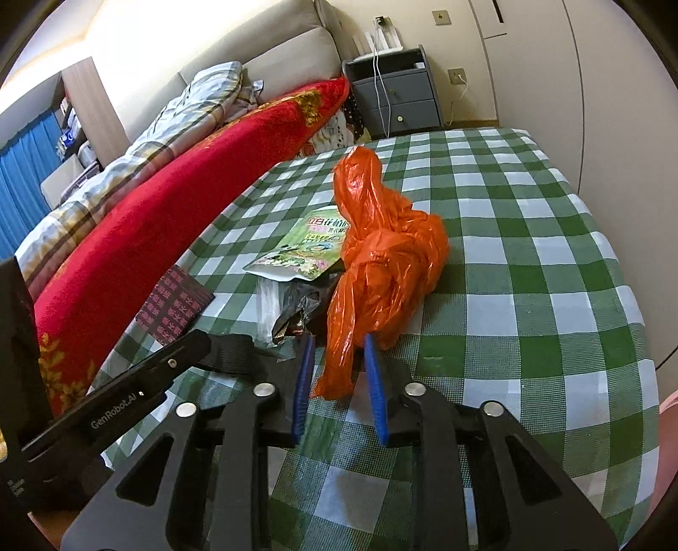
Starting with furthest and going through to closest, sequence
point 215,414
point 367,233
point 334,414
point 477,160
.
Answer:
point 477,160
point 367,233
point 334,414
point 215,414

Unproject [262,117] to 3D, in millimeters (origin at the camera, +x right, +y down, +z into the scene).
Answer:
(-179, -382, 510)

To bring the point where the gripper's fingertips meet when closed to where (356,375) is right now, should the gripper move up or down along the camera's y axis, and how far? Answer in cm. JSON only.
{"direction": "down", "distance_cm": 1.9}

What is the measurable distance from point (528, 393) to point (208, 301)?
277 mm

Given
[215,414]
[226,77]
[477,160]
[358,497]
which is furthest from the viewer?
[226,77]

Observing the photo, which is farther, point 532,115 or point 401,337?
point 532,115

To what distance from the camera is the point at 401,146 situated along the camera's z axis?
0.366 metres

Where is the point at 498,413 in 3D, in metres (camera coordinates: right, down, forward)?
(0.050, 0.042, 0.062)

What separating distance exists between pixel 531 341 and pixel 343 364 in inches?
4.20

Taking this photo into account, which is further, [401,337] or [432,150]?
[432,150]

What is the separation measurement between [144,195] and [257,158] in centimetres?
23.7

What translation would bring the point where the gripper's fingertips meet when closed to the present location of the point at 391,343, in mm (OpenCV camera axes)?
(29, 0, 15)

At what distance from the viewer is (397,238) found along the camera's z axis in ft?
0.449

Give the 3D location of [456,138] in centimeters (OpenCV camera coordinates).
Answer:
(18.3, -21.8, 33.2)

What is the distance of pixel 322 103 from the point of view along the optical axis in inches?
27.64

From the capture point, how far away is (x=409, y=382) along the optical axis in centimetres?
8.5

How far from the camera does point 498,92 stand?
0.816 m

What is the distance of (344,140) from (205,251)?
670 mm

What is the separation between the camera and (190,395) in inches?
6.68

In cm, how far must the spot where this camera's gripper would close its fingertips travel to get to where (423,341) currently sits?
5.0

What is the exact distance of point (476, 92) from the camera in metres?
0.929

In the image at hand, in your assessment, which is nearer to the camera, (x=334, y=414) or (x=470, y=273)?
(x=334, y=414)

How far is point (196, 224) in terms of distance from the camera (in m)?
0.339

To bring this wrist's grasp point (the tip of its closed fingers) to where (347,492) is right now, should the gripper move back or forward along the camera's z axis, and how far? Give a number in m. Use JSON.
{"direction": "back", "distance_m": 0.033}

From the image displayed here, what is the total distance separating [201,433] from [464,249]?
19.4 cm

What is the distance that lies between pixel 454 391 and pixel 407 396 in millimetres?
60

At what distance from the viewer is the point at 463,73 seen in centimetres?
87.8
